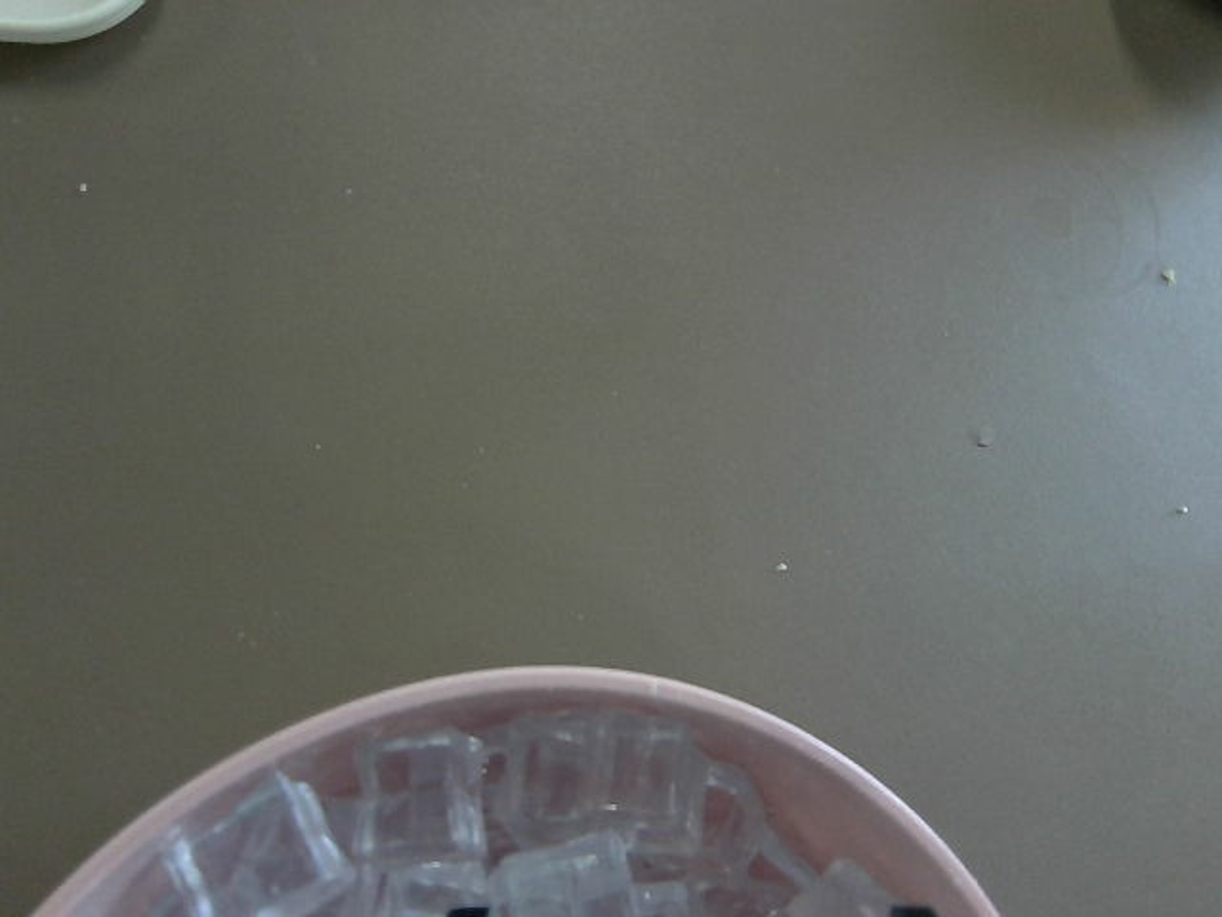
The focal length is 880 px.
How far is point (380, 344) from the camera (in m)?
0.254
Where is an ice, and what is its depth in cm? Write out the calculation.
Pixel: (422, 816)
Edges: (416, 737), (421, 861)
Apparent size = sqrt((421 - 416)**2 + (861 - 737)**2) = 124 px
Physical size ~ 2.4 cm
Depth = focal length * physical size / apparent size = 880 * 2.4 / 124 = 17.0 cm
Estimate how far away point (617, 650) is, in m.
0.252
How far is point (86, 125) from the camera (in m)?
0.248
